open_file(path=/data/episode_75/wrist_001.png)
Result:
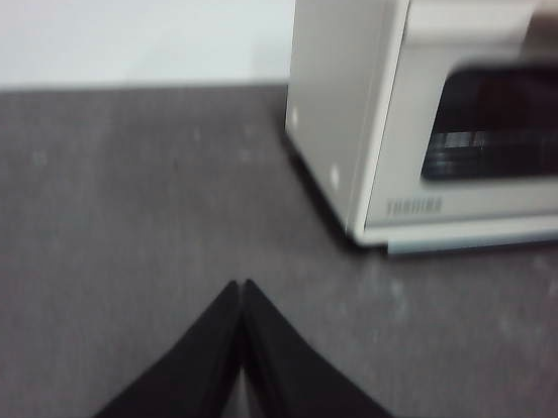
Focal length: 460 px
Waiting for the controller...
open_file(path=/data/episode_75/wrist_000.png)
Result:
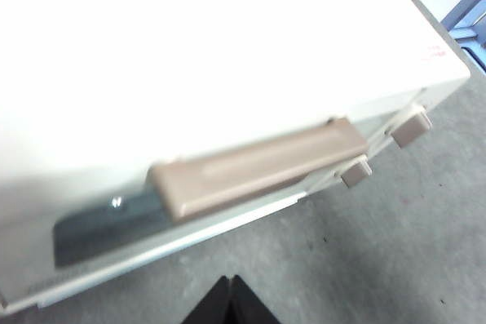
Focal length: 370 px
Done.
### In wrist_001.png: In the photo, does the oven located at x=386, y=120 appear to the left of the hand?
no

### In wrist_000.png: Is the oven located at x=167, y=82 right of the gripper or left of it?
left

